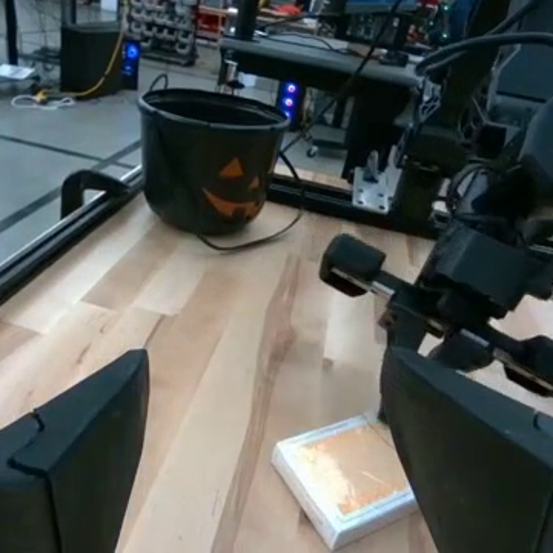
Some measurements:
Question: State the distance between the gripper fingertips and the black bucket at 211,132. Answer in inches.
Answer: Around 16.9 inches

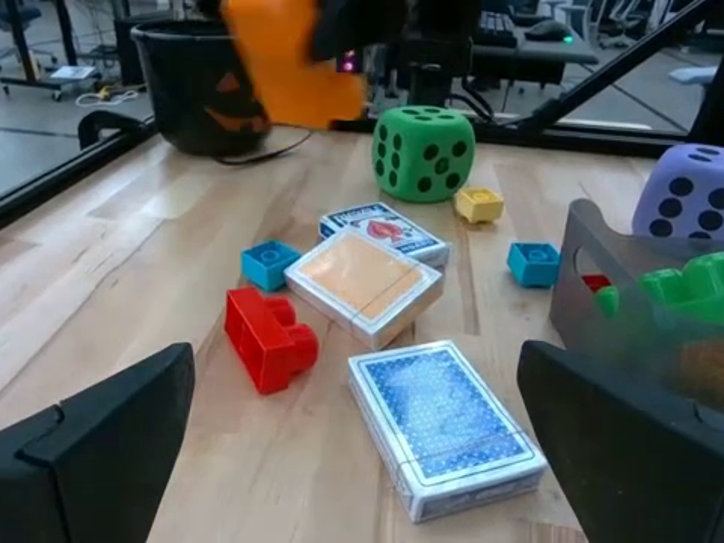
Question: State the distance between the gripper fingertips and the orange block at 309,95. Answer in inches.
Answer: Around 8.0 inches

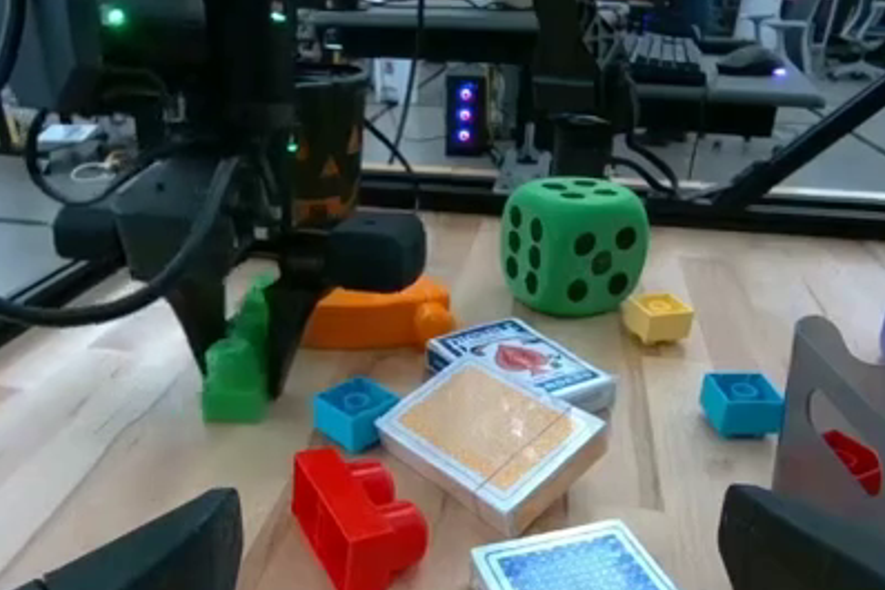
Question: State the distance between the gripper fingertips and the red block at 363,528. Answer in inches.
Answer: Around 6.9 inches

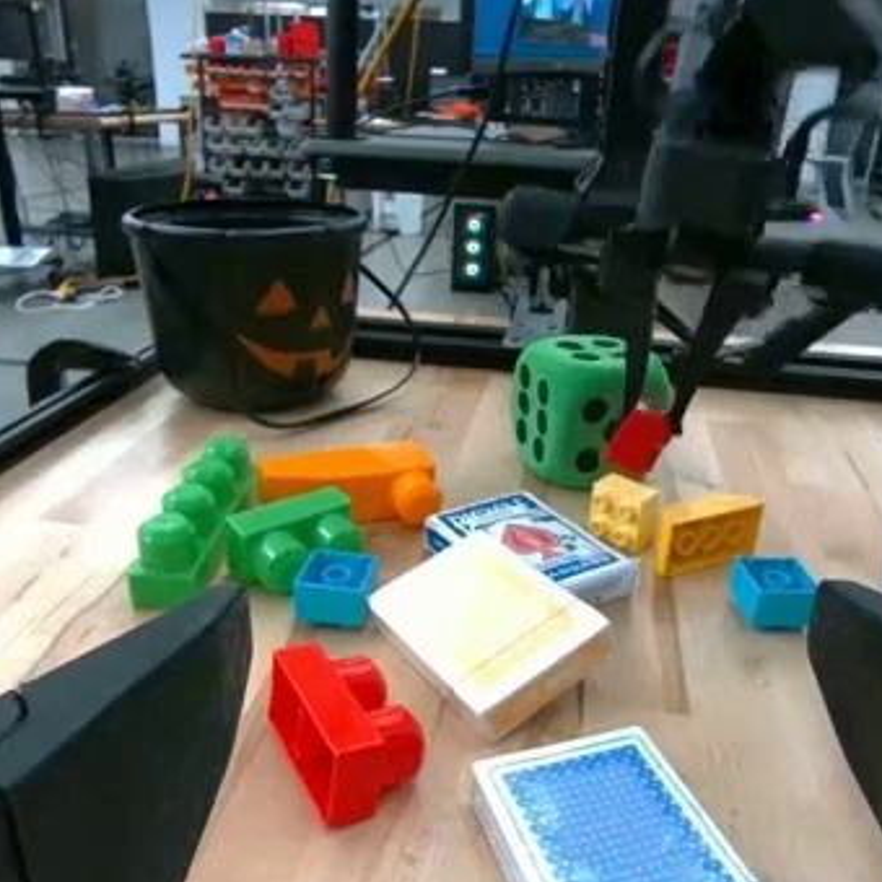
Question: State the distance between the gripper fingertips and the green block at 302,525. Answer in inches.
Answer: Around 13.0 inches

